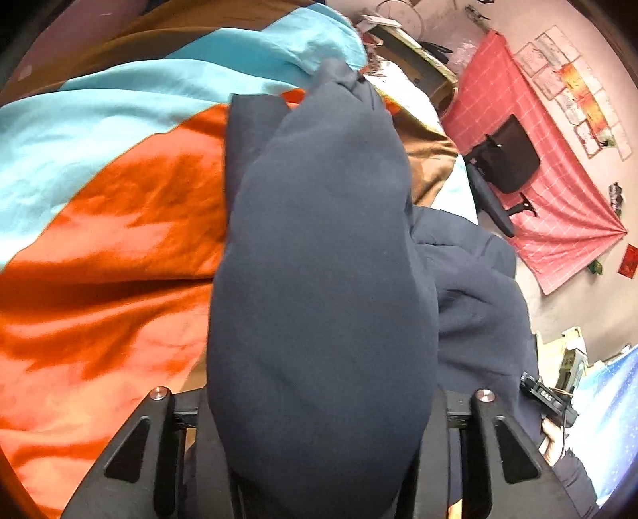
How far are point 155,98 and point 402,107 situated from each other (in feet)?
1.337

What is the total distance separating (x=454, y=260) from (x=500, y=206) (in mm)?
1475

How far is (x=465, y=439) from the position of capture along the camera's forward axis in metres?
0.059

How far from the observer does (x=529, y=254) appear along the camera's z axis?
1.467 m

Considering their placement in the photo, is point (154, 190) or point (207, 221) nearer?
point (154, 190)

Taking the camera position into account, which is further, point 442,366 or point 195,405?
point 442,366

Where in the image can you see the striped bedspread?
(99, 240)

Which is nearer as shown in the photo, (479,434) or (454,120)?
(479,434)

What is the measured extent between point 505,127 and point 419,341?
5.566ft

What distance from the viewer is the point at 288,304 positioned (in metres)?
0.063

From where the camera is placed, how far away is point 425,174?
38.7cm

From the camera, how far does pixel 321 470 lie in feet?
0.147

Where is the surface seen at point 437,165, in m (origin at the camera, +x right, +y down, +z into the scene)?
(0.221, -0.194, 0.393)

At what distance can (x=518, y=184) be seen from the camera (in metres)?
1.177

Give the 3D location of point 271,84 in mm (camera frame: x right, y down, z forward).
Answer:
(-49, -186, 192)

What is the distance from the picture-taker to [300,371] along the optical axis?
0.186 feet

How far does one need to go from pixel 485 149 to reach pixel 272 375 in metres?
1.530

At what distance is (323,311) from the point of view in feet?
0.207
